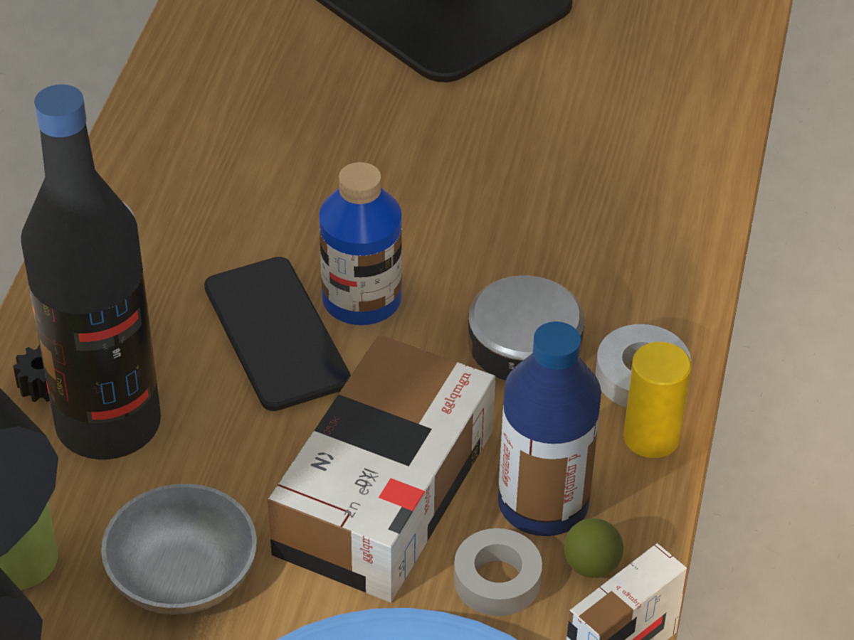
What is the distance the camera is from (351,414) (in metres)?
1.428

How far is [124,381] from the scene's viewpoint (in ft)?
4.688

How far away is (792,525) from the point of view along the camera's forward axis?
259.1 cm

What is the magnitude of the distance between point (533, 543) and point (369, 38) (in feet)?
1.852

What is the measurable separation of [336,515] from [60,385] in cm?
21.7

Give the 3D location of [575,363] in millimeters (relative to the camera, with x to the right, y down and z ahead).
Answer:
(95, 28, 1348)

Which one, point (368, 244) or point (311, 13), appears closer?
point (368, 244)

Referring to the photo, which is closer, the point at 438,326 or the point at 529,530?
the point at 529,530

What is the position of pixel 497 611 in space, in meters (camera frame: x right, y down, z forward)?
(0.046, 0.193, 1.388)

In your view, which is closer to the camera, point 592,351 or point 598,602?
point 598,602

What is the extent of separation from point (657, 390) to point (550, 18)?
1.604 feet

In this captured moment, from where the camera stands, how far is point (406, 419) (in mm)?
1426

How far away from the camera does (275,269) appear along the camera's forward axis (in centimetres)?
159.8

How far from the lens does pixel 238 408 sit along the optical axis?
4.964ft

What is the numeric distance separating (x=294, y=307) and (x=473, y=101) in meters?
0.282

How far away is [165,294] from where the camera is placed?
5.218ft

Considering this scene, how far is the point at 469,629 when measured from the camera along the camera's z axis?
4.449ft
